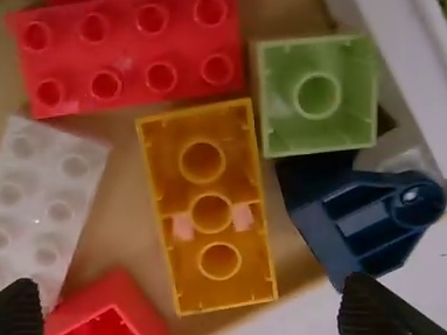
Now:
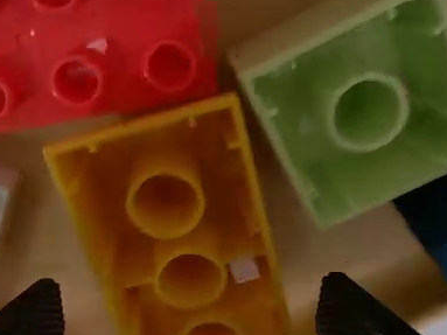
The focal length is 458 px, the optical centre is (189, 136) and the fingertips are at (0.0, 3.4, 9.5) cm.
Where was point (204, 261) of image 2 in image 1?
[220, 201]
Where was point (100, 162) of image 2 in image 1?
[165, 133]
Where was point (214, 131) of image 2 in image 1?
[234, 118]
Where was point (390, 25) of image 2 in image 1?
[341, 51]
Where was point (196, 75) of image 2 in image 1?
[232, 77]
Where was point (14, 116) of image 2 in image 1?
[121, 97]
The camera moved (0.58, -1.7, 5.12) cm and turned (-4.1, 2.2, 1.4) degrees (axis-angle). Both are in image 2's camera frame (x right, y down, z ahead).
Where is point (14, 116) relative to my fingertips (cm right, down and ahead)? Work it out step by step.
Same point in image 1: (121, 97)
Lens distortion: small
Corrected for the turn = (121, 97) rotated by (4.1, -2.2, -1.4) degrees = (101, 65)
Parallax in x = 101 − 14 = 87 px
Pixels from centre = 101 − 189 = -88 px
Depth = (focal length × move right − pixels from centre × move ahead) / parallax = (458 × 0.58 − (-88) × 5.12) / 87 = (265.64 − (-450.56)) / 87 = 716.2 / 87 = 8.2 cm
Right of the camera = (x − centre x) × depth / focal length = (14 − 189) × 8.2 / 458 = -3.1 cm
Down from the camera = (y − centre y) × depth / focal length = (116 − 136) × 8.2 / 458 = -0.4 cm
Offset = (right, down, depth) − fingertips = (-3.1, -0.4, 8.2) − (0.0, 3.4, 9.5) = (-3.1, -3.8, -1.3) cm
Between the fingers? no
